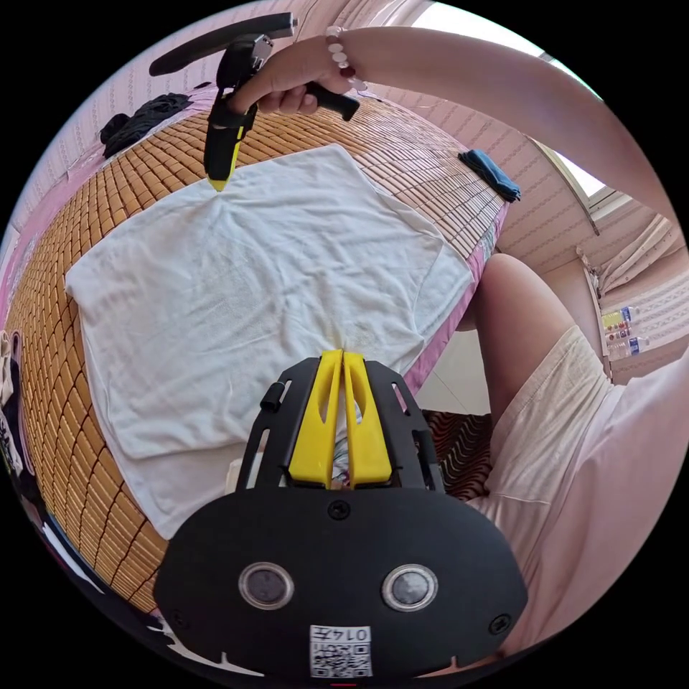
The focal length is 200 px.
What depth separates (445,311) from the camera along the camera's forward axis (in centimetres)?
23.2

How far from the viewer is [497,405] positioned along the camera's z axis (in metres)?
0.250

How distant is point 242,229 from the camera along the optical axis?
0.576 feet

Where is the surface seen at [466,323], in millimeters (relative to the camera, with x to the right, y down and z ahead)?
(263, -62, 394)

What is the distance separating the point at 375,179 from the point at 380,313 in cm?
24.9

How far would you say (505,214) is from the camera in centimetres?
45.7

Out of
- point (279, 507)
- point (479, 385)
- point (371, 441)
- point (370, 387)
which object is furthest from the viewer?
point (479, 385)

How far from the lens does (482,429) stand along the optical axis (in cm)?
28.3

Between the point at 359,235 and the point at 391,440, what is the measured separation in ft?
0.729

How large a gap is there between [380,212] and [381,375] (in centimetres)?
24.3

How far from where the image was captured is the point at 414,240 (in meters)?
0.239

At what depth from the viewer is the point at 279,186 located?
0.202 meters

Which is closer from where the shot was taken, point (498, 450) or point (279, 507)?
point (279, 507)

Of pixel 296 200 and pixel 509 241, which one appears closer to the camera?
pixel 296 200

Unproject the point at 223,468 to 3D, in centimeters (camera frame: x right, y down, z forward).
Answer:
(-9.9, 9.4, 13.0)

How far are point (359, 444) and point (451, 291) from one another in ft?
0.799

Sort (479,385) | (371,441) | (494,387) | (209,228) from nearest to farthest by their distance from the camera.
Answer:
(371,441) < (209,228) < (494,387) < (479,385)

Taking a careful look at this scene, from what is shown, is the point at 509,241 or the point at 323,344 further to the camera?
the point at 509,241

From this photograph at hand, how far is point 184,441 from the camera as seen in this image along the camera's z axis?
12.3 cm

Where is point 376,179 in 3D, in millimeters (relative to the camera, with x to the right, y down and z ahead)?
(50, -284, 259)

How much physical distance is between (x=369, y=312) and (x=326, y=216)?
131mm

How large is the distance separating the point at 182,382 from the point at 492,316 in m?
0.427

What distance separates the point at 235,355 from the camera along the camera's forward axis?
0.153 meters
